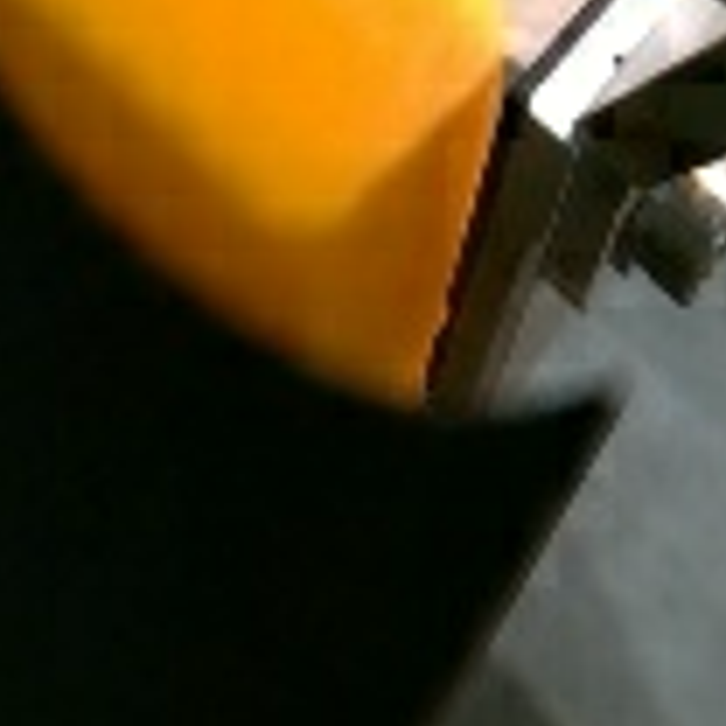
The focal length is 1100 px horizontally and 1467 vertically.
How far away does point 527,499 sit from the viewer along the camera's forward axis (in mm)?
99

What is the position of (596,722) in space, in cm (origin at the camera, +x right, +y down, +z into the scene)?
(6.3, 7.5, 32.4)

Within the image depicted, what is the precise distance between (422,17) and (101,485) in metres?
0.05

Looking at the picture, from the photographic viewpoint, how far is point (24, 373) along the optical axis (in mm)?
119

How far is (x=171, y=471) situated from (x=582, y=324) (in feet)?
1.02

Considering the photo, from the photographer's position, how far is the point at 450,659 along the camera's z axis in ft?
0.33

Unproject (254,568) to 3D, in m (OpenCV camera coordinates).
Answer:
(-0.011, 0.015, 0.108)

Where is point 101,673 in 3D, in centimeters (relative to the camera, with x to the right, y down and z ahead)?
(-2.7, 2.4, 11.2)

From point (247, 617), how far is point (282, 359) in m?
0.02

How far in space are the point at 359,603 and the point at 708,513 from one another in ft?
0.94

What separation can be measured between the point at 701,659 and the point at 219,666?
0.26 meters

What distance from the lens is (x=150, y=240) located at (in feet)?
0.38

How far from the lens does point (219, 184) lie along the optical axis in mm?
109

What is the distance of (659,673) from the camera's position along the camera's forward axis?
0.34m

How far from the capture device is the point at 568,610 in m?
0.34

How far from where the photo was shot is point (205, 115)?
112 mm

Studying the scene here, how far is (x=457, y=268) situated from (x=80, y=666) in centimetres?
5.2

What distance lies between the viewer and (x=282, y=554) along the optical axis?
10.7 centimetres
